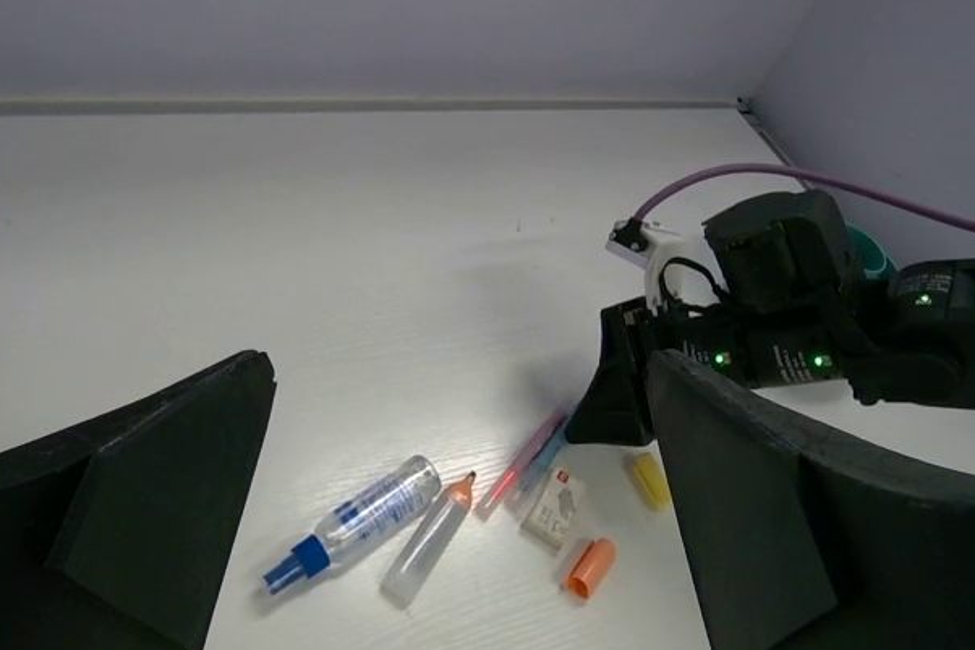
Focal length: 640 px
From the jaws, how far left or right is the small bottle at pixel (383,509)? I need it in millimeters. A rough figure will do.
60 left

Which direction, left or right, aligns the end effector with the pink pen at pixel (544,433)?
right

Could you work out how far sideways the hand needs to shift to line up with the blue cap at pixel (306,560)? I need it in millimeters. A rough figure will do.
101 left

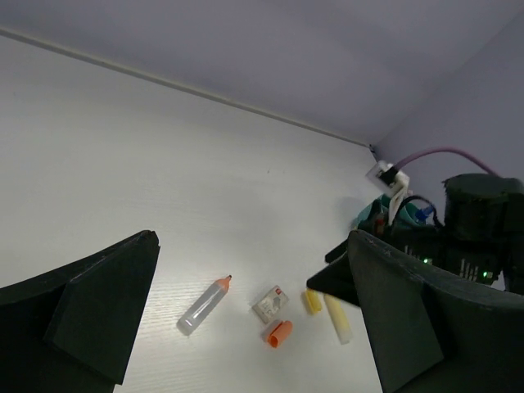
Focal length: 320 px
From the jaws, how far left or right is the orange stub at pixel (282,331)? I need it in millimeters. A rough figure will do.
32 right

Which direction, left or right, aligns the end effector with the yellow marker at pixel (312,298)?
right

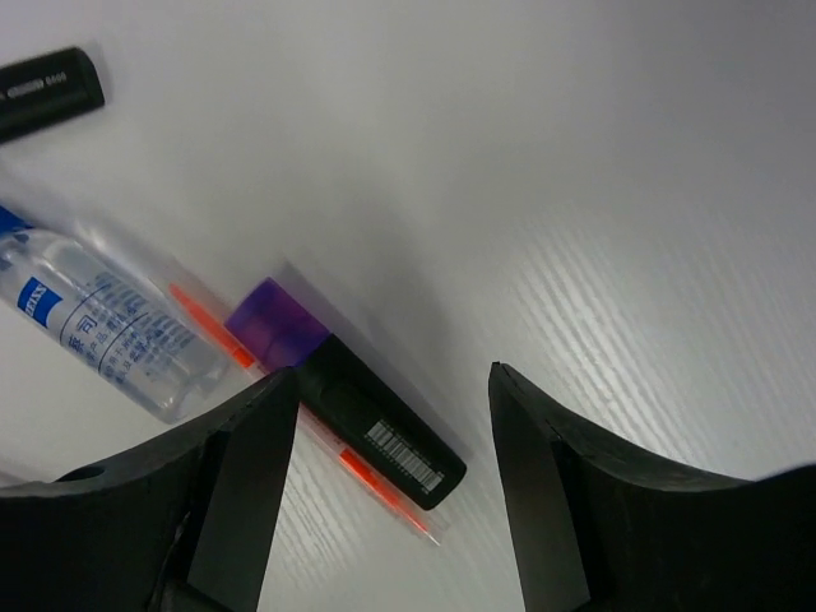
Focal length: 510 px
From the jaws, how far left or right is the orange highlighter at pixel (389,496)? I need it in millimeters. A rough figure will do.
3 left

